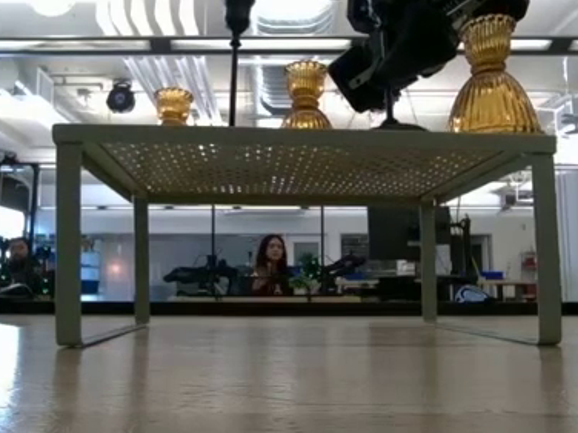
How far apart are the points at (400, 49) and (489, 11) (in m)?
0.081
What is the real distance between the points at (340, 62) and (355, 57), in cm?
1.9
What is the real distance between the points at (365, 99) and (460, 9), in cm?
13.5
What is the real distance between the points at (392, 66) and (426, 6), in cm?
5.9
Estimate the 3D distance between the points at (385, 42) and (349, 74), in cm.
7.9
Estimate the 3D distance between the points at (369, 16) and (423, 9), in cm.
13.6
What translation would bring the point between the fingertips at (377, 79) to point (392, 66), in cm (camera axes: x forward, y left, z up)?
0.2, -1.3, 1.1
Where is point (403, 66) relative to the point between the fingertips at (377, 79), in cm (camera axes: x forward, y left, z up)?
0.6, -2.3, 1.2
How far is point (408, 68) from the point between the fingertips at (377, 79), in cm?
3.1
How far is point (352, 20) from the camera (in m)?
0.566
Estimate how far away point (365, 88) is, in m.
0.527
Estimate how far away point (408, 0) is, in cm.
46.0
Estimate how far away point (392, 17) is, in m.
0.485
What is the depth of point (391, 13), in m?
0.476
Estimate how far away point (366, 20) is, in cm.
55.6
